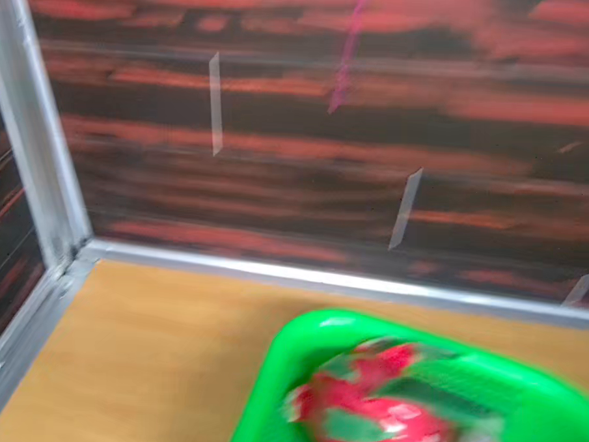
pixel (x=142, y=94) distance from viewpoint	0.457 meters
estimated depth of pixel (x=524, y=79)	0.436 meters
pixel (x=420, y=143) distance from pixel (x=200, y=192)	0.251 meters
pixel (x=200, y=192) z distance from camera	0.533 meters
